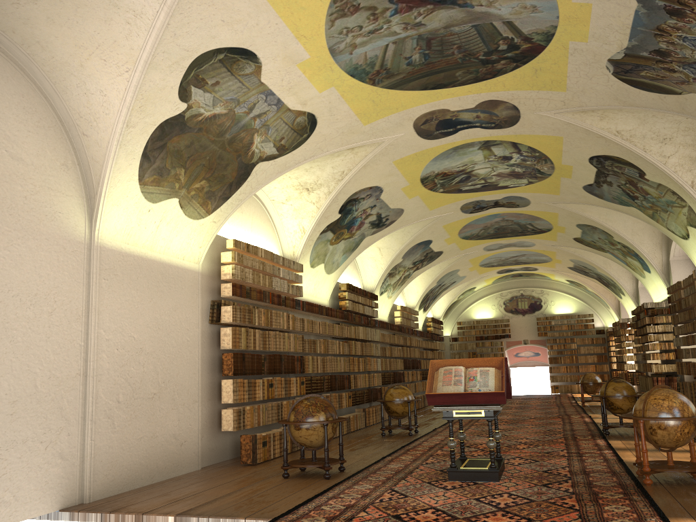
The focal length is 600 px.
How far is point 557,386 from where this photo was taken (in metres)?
37.0

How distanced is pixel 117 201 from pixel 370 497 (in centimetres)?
624

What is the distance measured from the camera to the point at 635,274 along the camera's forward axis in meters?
24.6

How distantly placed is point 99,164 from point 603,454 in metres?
10.7

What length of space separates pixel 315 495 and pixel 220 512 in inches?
58.7

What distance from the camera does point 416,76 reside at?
11.8 m

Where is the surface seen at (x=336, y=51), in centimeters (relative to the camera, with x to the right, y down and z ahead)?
(-21, -384, 1042)

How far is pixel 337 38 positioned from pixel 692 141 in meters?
8.37

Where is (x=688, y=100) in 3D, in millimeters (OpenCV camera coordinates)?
(5921, -3007, 10488)

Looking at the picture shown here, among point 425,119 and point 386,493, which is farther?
point 425,119

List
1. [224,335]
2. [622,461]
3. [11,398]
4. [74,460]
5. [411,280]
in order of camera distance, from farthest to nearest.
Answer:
1. [411,280]
2. [224,335]
3. [622,461]
4. [74,460]
5. [11,398]

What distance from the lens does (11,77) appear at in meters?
8.61

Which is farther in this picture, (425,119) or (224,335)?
(425,119)

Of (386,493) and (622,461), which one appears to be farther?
(622,461)

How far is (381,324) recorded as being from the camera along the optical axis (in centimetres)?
2433

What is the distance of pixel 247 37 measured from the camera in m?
9.33

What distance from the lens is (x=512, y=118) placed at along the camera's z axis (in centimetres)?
1386

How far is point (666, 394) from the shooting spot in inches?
359

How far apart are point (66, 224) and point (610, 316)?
35394mm

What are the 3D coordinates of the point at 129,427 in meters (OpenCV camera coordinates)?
(-3.70, 2.62, 10.21)

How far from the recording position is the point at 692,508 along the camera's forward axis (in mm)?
7422

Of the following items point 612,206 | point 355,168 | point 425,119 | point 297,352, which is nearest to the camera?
point 425,119

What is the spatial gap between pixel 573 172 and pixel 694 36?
8.19 m
